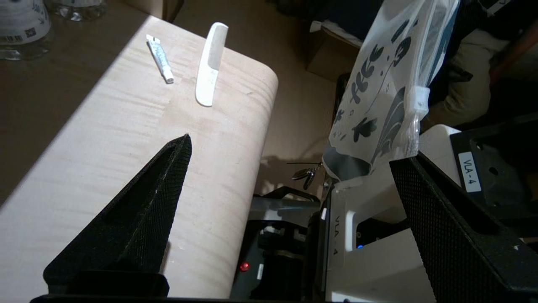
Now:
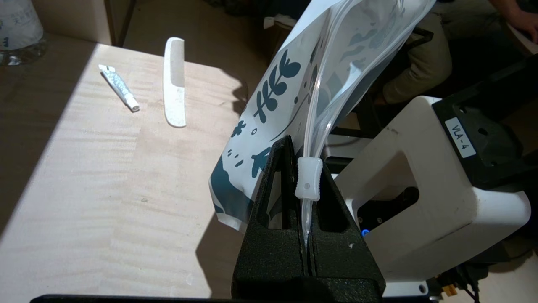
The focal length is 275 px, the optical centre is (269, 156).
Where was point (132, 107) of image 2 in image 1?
[167, 79]
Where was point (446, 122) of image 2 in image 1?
[460, 154]
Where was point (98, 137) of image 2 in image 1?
[131, 99]
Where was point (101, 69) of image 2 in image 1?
[148, 39]
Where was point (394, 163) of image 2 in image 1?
hidden
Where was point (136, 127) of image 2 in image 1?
[166, 98]
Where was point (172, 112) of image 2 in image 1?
[202, 91]
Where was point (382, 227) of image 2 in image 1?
[374, 245]
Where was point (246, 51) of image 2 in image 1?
[288, 50]
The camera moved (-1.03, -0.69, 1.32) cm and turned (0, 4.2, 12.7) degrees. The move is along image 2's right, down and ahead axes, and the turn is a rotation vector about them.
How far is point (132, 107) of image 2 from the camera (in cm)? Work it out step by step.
In image 1: (167, 79)
Lens distortion: small
With the camera's turn undone = (167, 79) rotated by (0, -4.2, -12.7) degrees = (128, 104)
Parallax in x = 128 - 132 = -4 px, too small to triangulate
Depth ~ 31.1 cm
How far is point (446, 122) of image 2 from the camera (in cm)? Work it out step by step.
In image 1: (460, 154)
Lens distortion: small
With the camera's turn undone = (460, 154) rotated by (0, -4.2, -12.7) degrees = (427, 116)
Parallax in x = 427 - 446 = -19 px
Pixels from centre = 427 - 269 = 158 px
Depth = (focal length * move right - pixels from centre * move ahead) / parallax = (275 * (-1.03) - 158 * 1.32) / (-19) = (-283.25 - 208.56) / (-19) = -491.81 / (-19) = 25.9 cm
